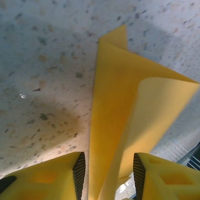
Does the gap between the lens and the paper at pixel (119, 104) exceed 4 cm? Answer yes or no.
Yes.
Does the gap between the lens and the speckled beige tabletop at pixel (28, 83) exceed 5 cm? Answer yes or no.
Yes.
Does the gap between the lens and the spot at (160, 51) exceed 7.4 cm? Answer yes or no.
Yes.
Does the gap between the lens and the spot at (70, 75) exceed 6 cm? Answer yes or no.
Yes.
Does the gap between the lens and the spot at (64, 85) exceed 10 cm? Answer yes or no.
No.
